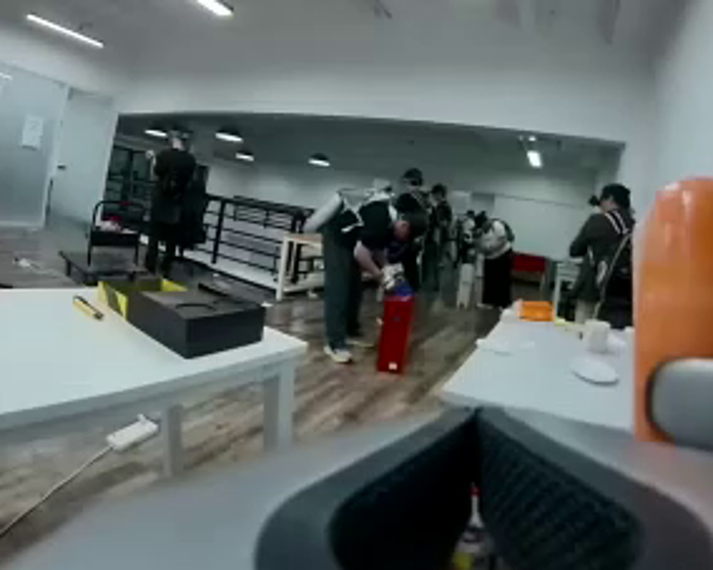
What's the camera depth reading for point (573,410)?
2.2 feet.
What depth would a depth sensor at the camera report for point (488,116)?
10.0 feet.
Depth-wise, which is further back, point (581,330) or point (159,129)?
Point (159,129).
